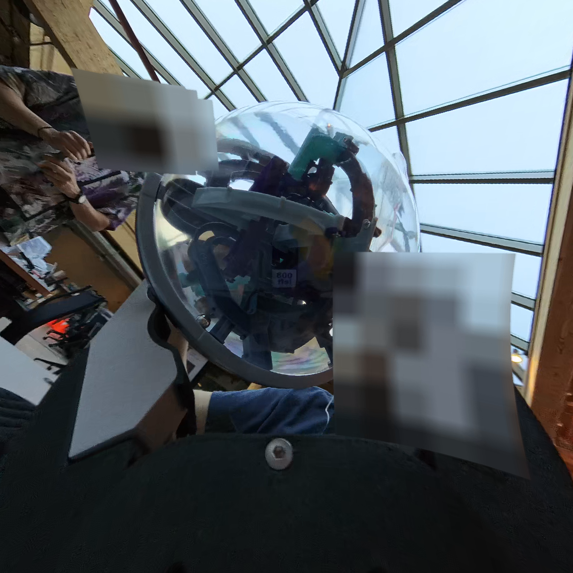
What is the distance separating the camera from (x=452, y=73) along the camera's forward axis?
8.653 feet

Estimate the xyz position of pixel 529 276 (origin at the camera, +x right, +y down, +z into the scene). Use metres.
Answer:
(3.070, -0.122, 3.032)

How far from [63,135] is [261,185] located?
121.8cm

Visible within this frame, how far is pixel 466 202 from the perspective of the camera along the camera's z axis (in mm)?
3250

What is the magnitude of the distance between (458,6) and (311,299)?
384.2 centimetres

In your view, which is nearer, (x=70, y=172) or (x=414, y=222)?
(x=414, y=222)

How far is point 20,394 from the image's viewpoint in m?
0.340

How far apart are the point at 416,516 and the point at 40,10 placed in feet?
17.823

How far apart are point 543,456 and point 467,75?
3849mm

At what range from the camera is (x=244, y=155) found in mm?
112

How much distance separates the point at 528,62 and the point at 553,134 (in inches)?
26.28

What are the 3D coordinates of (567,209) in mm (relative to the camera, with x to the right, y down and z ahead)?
(1748, -476, 1494)

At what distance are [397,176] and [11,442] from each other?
36.6 centimetres

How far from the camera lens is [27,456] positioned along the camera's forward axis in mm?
54

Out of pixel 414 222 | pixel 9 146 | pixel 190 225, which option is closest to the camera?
pixel 190 225

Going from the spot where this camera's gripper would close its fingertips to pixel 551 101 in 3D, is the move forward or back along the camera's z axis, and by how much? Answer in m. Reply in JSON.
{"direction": "forward", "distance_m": 1.945}

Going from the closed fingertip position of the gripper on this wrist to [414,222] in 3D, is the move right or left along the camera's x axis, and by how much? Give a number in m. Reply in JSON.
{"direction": "right", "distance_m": 0.074}

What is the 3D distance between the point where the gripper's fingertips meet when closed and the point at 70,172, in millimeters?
1261

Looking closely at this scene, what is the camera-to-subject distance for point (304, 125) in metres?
0.119

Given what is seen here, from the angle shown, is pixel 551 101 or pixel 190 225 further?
pixel 551 101

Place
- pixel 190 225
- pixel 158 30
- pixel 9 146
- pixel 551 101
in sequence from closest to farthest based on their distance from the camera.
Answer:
pixel 190 225 < pixel 9 146 < pixel 551 101 < pixel 158 30

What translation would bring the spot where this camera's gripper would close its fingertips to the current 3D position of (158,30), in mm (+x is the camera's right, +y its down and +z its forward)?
(-2084, -4173, 3776)

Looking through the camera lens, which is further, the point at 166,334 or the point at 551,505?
the point at 166,334

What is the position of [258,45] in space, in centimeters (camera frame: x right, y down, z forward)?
(-44.7, -382.3, 380.9)

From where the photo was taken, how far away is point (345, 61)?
359.0cm

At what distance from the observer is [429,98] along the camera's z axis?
9.780ft

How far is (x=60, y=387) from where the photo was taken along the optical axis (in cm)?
6.8
